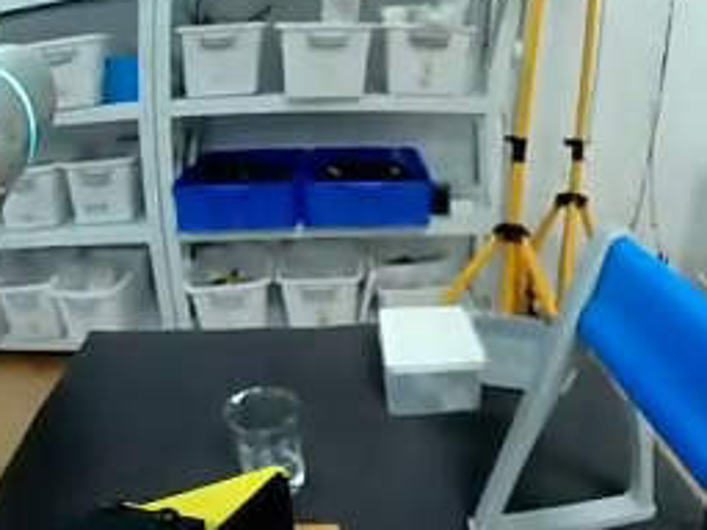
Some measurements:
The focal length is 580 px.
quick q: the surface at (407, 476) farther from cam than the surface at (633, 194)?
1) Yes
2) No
2
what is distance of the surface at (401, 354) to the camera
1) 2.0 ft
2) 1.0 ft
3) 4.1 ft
1
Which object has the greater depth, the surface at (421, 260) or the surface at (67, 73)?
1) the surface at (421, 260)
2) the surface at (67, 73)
1
